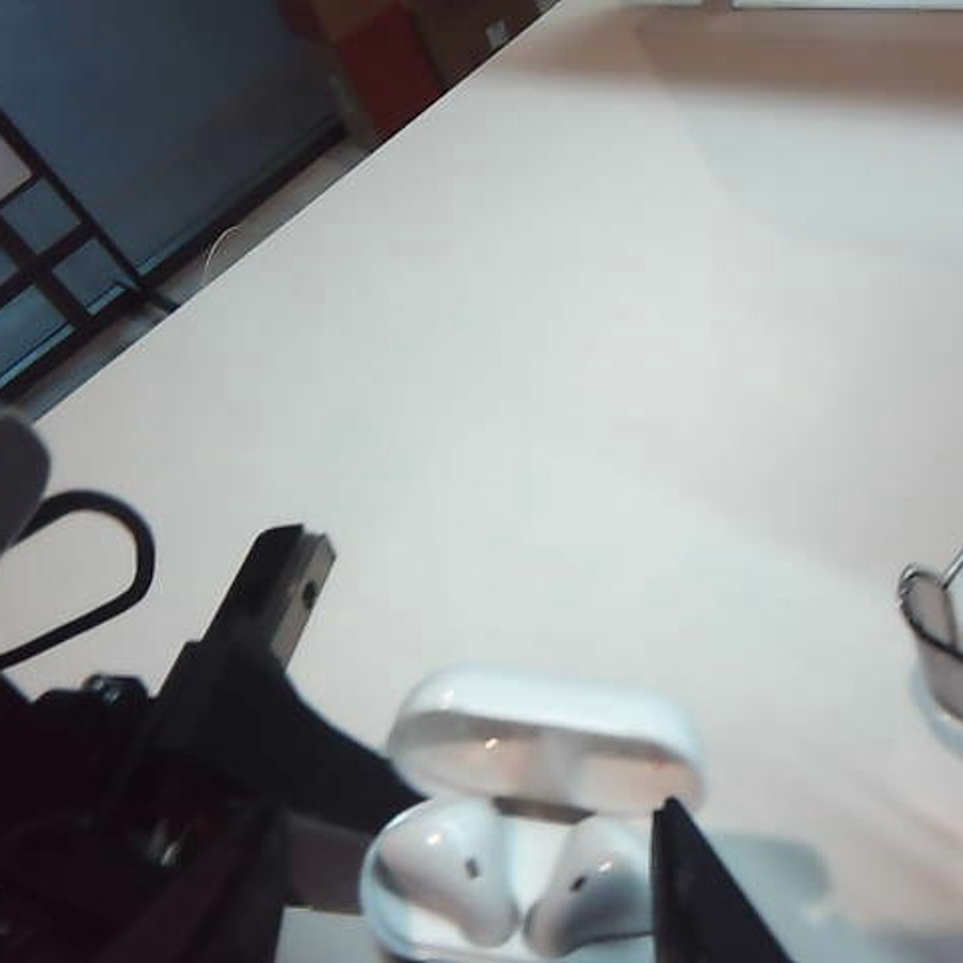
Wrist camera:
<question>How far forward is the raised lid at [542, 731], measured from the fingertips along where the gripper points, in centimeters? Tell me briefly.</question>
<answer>The gripper's remaining advance to be level with the raised lid at [542, 731] is 2.3 cm.</answer>
